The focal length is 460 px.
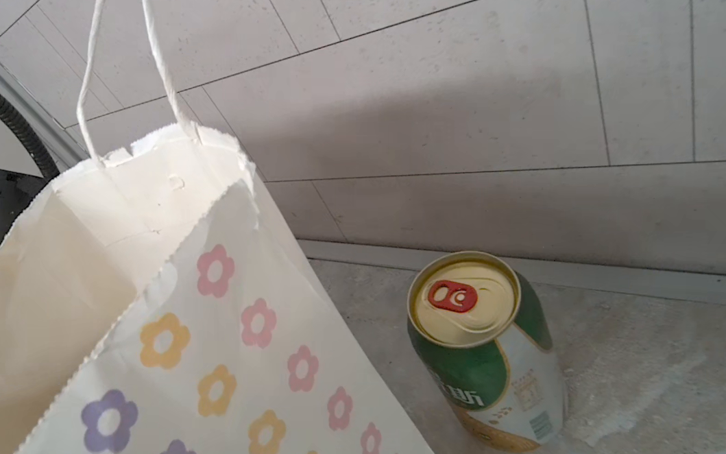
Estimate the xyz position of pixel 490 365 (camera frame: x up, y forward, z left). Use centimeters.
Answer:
(-6.3, 24.5, -5.7)

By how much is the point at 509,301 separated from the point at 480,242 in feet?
0.60

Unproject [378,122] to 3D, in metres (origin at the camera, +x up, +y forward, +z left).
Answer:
(0.073, 0.368, -0.007)

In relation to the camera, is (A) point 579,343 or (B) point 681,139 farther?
(A) point 579,343

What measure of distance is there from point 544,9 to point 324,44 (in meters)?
0.13

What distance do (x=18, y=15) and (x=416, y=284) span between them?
49.1cm

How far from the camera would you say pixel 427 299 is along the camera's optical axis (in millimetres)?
266

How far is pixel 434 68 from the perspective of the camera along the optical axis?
0.32 meters

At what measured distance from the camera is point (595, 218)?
364mm

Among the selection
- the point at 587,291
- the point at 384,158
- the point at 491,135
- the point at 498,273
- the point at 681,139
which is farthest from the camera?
the point at 384,158

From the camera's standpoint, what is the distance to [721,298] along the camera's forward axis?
342mm

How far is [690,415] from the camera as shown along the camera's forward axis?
0.30 metres

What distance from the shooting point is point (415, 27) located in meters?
0.30

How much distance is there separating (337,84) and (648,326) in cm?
24.6

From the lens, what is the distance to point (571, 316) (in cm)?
35.6

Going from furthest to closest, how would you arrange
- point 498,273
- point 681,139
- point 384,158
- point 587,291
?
point 384,158, point 587,291, point 681,139, point 498,273

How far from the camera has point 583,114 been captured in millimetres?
309

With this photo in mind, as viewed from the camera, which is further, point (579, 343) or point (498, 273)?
point (579, 343)

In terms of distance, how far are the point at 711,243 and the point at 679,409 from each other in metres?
0.10

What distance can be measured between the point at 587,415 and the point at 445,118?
191 mm

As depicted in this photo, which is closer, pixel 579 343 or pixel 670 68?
pixel 670 68

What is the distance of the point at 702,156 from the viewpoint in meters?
0.30

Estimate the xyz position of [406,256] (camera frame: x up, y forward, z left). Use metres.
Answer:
(-0.027, 0.449, -0.034)
